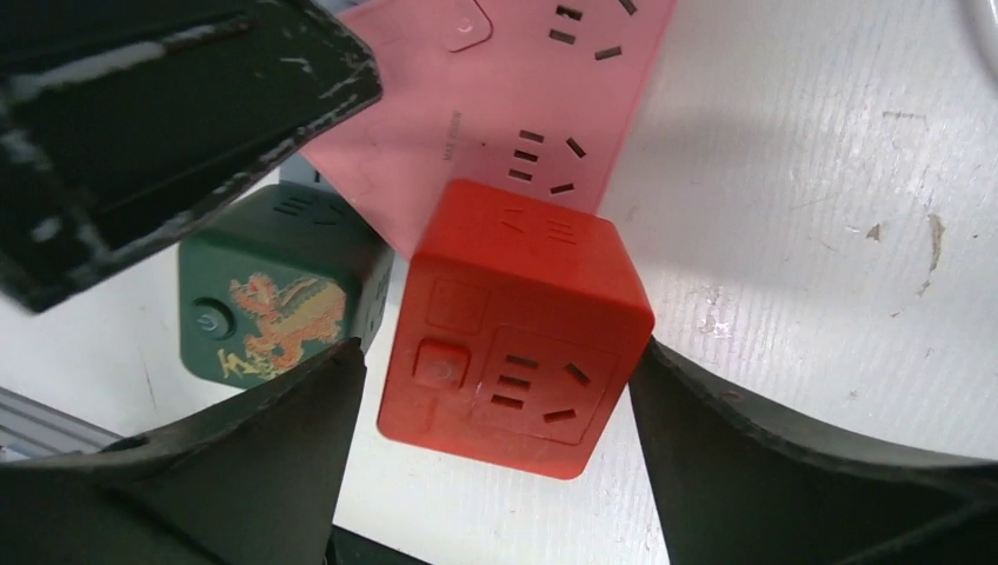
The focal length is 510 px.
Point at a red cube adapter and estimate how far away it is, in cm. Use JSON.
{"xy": [517, 330], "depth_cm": 11.3}
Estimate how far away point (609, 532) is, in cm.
24.3
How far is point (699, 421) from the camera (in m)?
0.098
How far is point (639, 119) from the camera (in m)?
0.177
